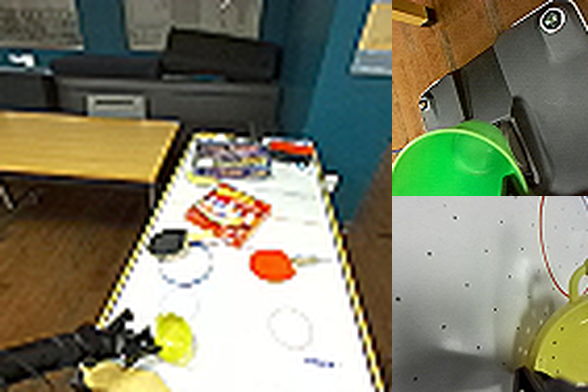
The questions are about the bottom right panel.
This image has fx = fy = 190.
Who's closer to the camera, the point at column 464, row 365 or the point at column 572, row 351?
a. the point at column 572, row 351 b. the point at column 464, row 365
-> b. the point at column 464, row 365
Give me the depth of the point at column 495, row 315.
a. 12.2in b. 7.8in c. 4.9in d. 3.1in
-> c. 4.9in
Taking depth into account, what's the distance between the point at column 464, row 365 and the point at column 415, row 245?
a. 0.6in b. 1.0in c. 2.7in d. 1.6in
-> c. 2.7in
